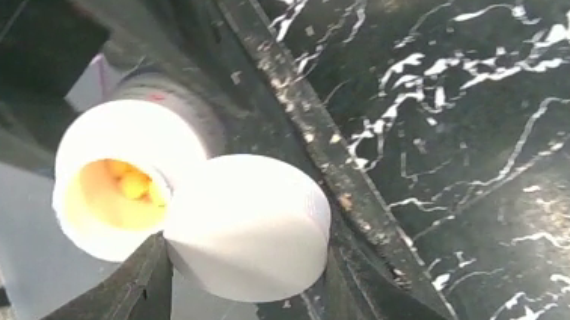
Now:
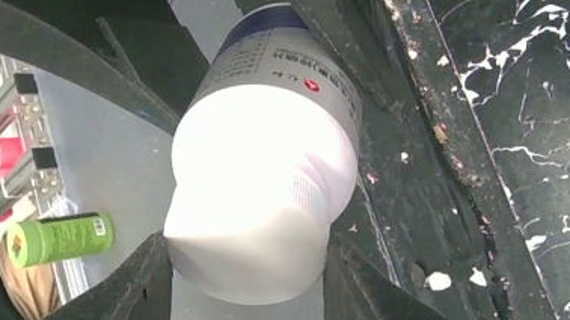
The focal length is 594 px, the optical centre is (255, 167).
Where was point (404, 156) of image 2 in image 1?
hidden
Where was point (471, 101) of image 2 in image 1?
[363, 168]
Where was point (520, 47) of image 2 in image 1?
[391, 114]
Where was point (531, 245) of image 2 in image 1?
[438, 285]
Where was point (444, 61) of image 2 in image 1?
[335, 138]
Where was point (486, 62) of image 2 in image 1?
[367, 132]
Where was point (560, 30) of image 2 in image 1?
[418, 95]
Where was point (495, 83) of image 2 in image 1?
[378, 148]
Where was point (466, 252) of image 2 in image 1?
hidden
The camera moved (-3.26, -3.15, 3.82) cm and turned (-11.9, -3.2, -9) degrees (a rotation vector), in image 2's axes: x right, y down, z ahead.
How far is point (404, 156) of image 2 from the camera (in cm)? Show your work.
In image 1: hidden, so can't triangulate
Depth by eye ≈ 42.6 cm
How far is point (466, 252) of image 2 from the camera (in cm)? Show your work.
In image 1: hidden, so can't triangulate
Depth by eye ≈ 40.0 cm
